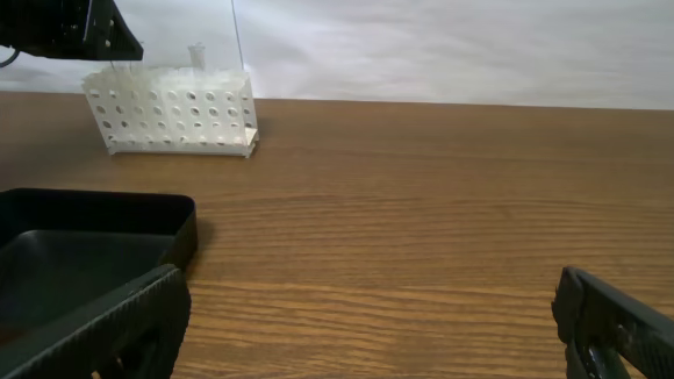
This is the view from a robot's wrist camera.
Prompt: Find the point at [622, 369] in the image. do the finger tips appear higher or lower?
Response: higher

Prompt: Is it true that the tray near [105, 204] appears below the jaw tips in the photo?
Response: no

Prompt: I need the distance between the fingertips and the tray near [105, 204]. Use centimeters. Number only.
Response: 32.7

